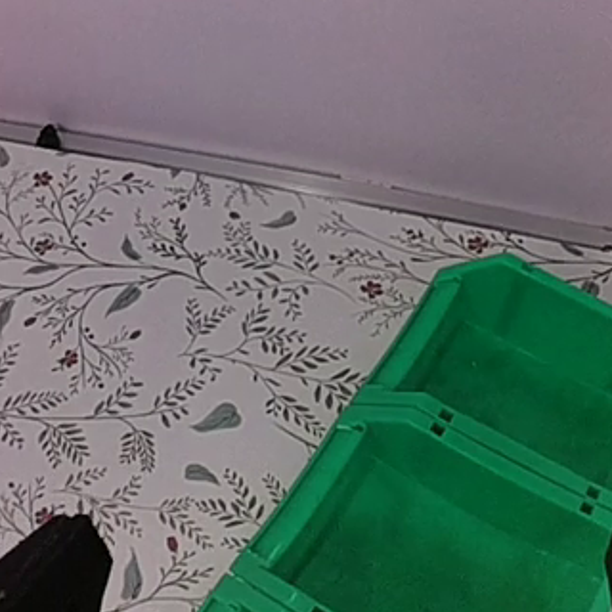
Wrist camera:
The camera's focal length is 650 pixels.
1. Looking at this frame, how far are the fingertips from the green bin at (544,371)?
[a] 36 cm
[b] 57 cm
[a]
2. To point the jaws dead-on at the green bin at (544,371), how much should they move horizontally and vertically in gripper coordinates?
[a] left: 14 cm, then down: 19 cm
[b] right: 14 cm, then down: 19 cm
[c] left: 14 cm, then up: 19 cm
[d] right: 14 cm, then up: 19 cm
[b]
